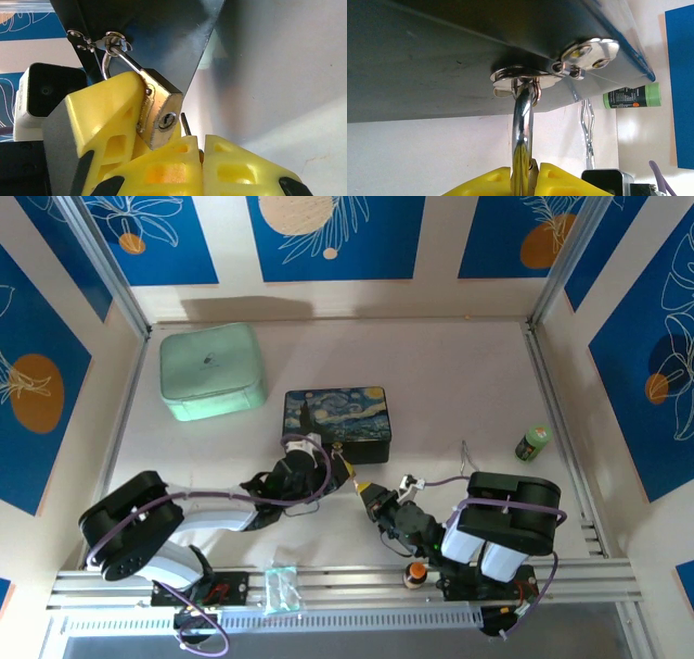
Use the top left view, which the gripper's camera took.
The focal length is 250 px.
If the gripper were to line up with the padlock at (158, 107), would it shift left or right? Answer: left
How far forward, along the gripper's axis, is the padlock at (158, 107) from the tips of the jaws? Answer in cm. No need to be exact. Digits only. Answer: 2
